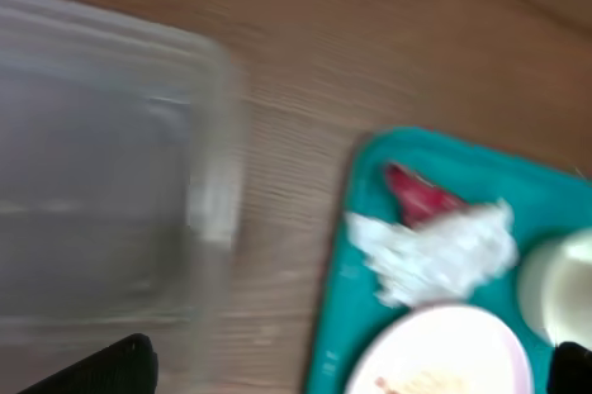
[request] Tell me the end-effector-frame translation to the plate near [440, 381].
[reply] Right 78 millimeters, then down 224 millimeters, then forward 190 millimeters.
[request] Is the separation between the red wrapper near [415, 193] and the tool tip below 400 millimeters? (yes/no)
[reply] Yes.
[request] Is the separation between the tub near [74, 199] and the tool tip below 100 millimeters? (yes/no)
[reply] No.
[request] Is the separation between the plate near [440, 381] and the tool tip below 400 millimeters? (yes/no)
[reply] Yes.
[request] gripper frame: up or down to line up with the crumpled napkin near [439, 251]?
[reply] Down.
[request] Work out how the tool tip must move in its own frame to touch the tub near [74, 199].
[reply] Left 185 millimeters, then down 40 millimeters, then forward 176 millimeters.
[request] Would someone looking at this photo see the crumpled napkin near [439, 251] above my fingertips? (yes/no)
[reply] Yes.
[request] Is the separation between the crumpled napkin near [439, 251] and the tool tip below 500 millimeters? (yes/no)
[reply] Yes.
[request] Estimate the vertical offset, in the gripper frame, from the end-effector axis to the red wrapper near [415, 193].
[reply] Down 57 millimeters.
